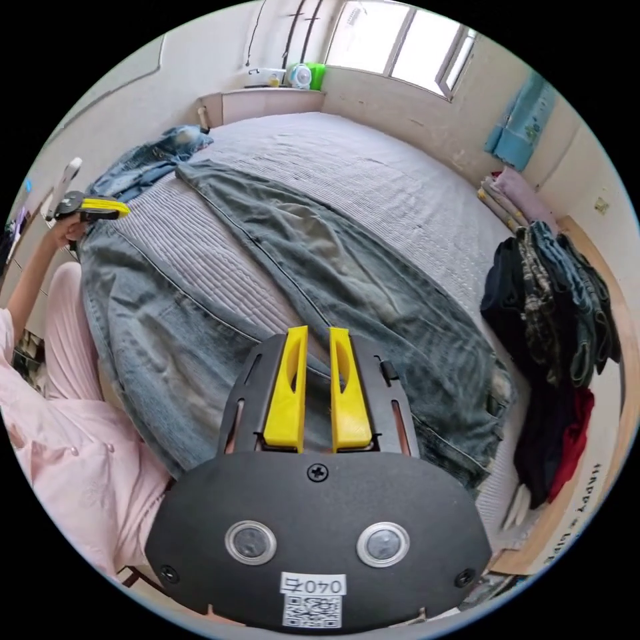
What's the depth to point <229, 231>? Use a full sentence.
In camera coordinates, point <229, 231> has a depth of 0.283 m.
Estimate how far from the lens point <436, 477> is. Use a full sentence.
The scene depth at point <436, 477> is 0.040 m.
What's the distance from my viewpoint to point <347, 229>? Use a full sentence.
The photo places point <347, 229> at a depth of 0.335 m.
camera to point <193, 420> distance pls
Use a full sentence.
Point <193, 420> lies at roughly 0.173 m from the camera.
